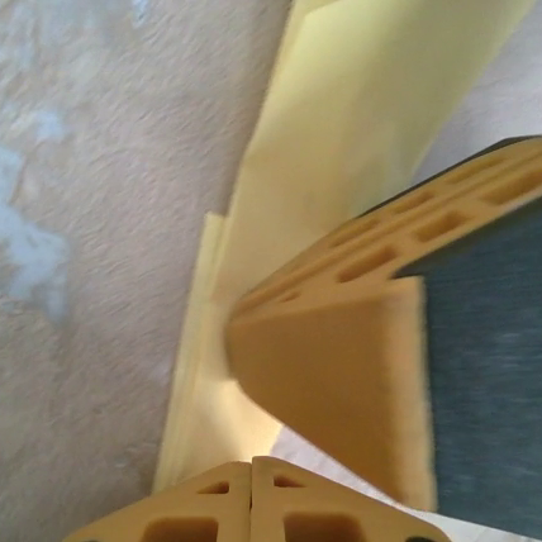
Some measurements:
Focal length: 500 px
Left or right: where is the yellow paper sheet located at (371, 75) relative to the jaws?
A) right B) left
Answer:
A
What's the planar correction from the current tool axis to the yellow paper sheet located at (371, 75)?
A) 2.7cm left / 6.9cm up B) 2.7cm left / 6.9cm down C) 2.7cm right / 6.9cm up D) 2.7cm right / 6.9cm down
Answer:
C
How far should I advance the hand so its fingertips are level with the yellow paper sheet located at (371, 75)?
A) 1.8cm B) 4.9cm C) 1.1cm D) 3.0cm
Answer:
B
